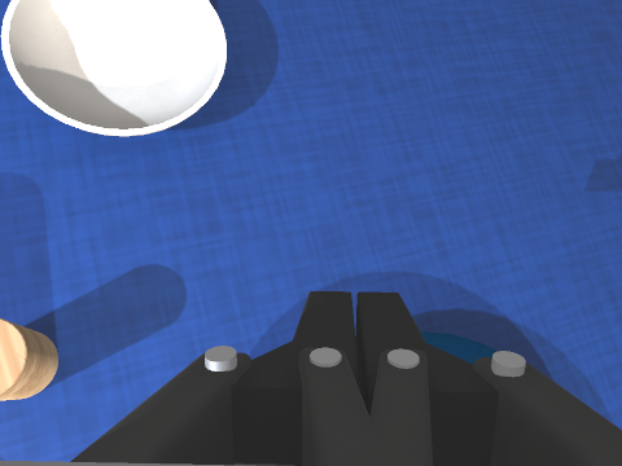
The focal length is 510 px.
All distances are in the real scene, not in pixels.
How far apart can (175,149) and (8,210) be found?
0.079m

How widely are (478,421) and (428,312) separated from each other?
7.69 inches

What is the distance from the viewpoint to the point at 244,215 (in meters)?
0.256

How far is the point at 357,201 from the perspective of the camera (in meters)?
0.272

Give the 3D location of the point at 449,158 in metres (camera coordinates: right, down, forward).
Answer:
(0.079, -0.043, 0.293)

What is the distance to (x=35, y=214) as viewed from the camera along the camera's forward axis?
0.770ft

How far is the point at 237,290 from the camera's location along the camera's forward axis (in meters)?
0.245

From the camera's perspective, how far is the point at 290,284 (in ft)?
0.826

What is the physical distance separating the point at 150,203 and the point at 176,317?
0.056m

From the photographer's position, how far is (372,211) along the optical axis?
0.273m

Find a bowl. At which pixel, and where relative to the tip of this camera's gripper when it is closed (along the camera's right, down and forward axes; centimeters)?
[115, 60], offset (-10.6, -10.6, 15.4)

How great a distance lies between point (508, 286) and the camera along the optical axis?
278 millimetres

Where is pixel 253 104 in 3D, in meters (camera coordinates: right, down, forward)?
(-0.031, -0.069, 0.275)

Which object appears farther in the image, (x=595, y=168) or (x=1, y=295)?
(x=595, y=168)

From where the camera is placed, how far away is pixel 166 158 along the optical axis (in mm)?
256

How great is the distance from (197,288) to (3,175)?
3.97 inches
